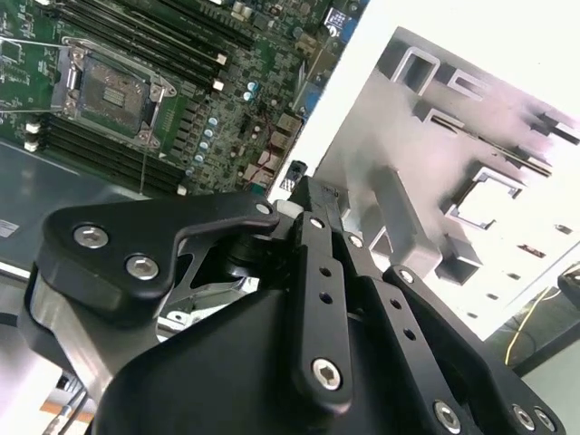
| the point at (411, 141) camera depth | 35.7cm. |
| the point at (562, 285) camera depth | 141.8cm. |
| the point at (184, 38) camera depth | 30.1cm. |
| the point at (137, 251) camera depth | 7.7cm. |
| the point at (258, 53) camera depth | 30.8cm. |
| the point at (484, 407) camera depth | 8.5cm. |
